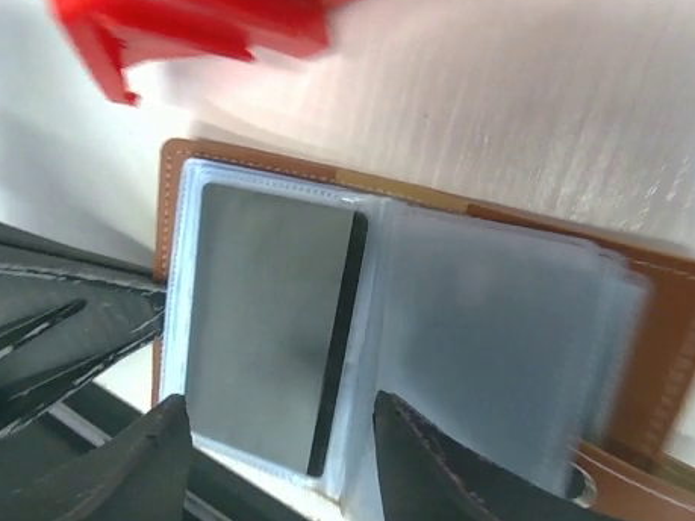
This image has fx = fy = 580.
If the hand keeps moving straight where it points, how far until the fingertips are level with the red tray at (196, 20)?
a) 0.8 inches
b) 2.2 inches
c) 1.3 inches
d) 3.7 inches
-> b) 2.2 inches
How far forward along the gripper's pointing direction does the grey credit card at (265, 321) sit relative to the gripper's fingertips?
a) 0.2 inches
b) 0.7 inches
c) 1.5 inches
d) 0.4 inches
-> c) 1.5 inches
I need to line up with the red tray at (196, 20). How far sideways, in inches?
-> Left 0.8 inches
